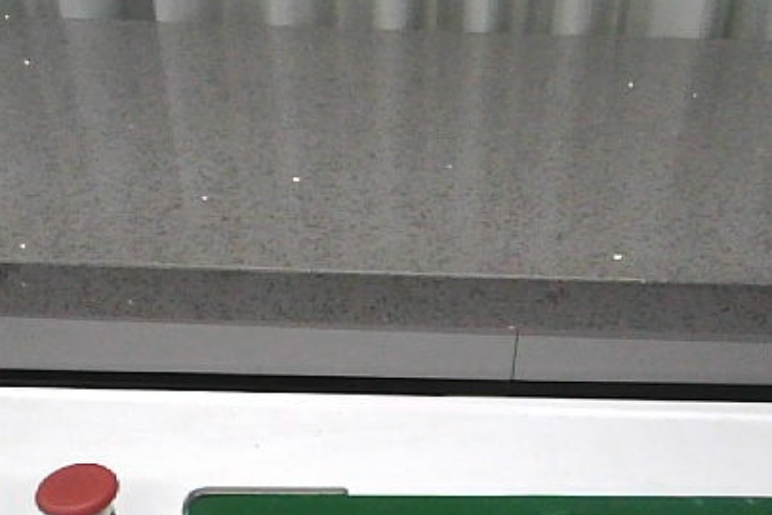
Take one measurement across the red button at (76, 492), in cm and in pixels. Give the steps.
Physical size ≈ 3.7 cm
Opposite edges: (37, 492), (117, 492)
Size in the image = 117 - 37 = 80 px
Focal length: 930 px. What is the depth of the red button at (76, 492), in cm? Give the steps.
Distance = focal length × physical size / size in the image = 930 × 3.7 / 80 = 43.0 cm
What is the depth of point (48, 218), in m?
0.656
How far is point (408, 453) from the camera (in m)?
0.603
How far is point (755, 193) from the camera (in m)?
0.721
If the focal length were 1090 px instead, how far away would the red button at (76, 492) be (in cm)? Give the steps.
Distance = focal length × physical size / size in the image = 1090 × 3.7 / 80 = 50.4 cm
